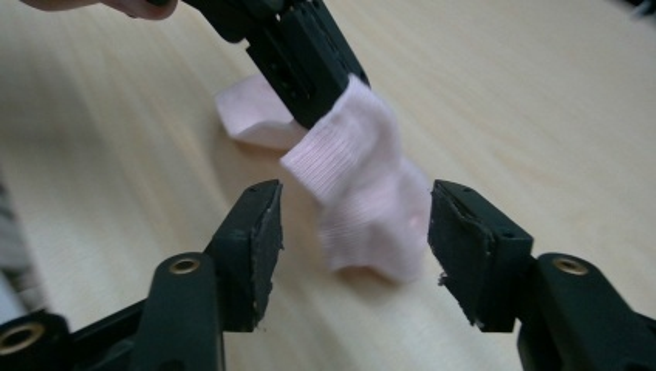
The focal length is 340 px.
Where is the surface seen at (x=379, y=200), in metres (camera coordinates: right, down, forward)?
(0.020, 0.005, 0.128)

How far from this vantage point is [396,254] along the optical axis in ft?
0.478

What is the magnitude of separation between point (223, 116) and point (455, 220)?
0.478 ft

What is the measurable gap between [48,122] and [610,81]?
1.395 feet

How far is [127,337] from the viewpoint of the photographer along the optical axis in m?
0.061

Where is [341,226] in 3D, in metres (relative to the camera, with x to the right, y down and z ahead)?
(0.006, 0.015, 0.130)

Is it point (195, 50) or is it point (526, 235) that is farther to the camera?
point (195, 50)

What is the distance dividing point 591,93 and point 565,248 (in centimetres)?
17.2

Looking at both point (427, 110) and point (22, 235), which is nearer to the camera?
point (22, 235)

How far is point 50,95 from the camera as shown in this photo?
7.29 inches

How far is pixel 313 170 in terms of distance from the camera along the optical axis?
104 millimetres

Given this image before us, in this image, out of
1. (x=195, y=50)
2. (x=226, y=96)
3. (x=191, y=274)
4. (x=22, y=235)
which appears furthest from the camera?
(x=195, y=50)

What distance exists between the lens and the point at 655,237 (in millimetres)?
207

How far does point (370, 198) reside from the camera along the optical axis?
126mm

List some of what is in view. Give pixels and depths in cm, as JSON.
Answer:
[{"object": "small pale-pink ribbed cotton sock", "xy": [364, 198], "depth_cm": 12.5}]

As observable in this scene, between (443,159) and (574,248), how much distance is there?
89mm

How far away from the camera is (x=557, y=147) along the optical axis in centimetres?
23.7

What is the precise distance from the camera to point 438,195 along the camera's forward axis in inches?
3.66
